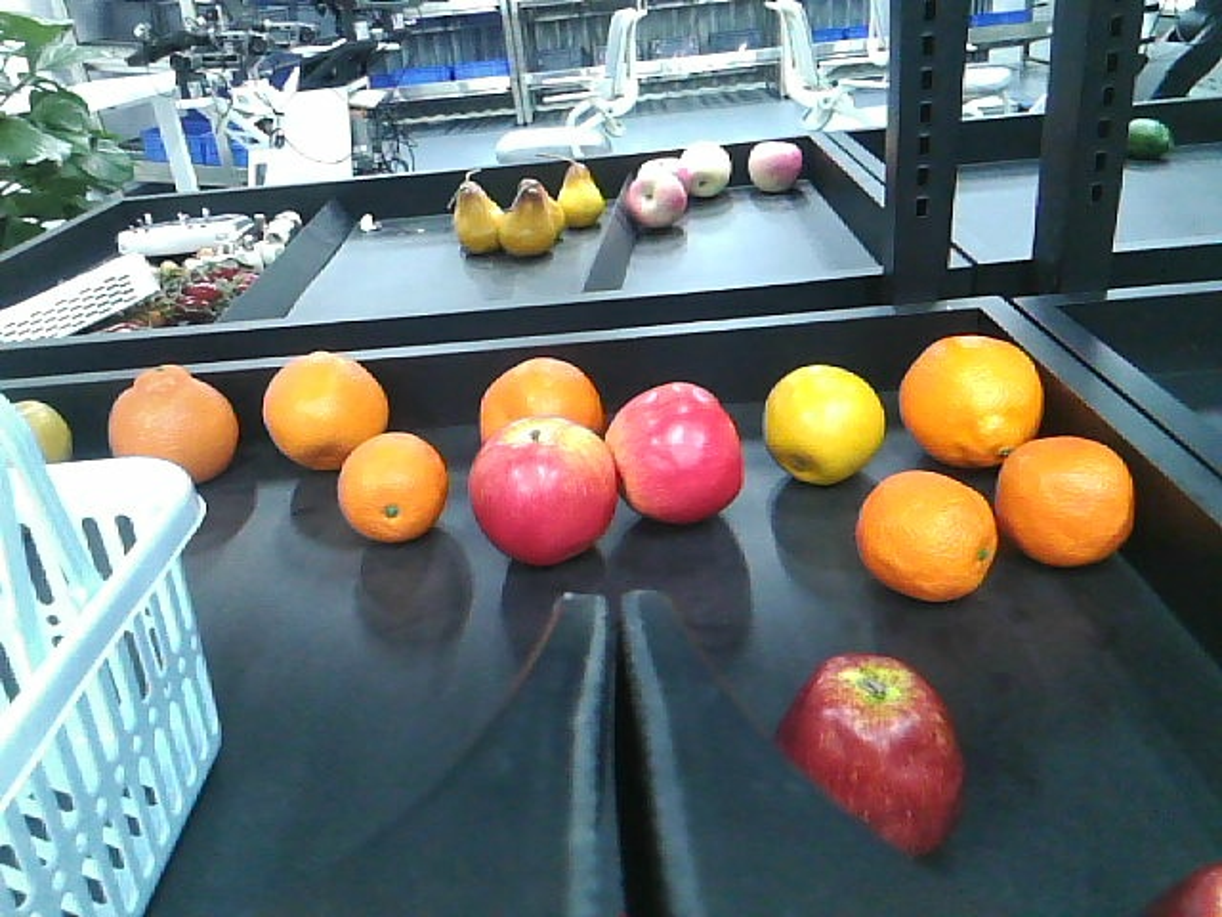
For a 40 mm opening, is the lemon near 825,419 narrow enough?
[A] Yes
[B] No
B
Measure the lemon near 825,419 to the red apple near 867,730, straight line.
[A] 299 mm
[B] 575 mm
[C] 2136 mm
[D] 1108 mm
A
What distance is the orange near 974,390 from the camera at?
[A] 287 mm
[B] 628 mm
B
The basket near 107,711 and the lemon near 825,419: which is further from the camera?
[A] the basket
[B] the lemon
B
